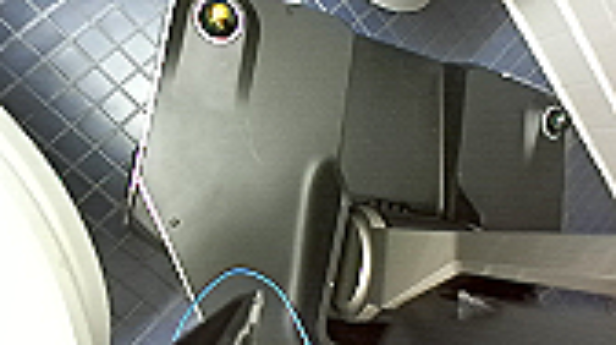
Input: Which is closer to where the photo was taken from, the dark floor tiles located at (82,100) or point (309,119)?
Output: point (309,119)
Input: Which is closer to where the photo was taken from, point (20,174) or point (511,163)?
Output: point (20,174)
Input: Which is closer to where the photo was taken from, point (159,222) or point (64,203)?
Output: point (64,203)
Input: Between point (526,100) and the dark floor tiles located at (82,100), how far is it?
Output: 75.0 cm
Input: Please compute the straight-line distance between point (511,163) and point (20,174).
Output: 58.8 cm
